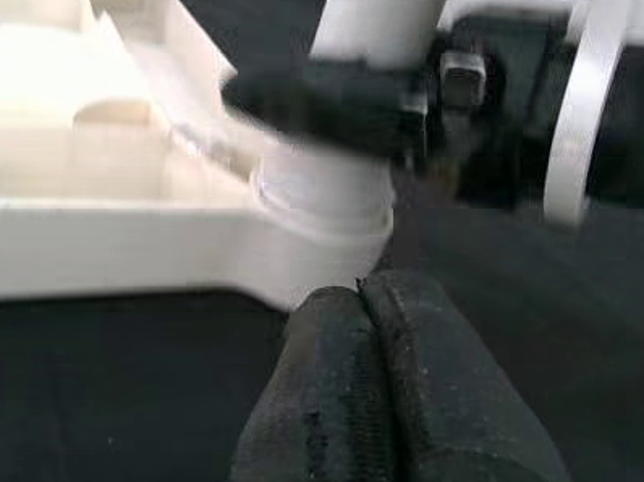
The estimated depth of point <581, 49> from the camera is 17.5 centimetres.
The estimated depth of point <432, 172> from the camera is 20.6 centimetres.
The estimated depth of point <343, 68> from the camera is 20.3 centimetres.
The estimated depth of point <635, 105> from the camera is 17.7 centimetres.
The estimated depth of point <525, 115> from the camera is 18.8 centimetres.
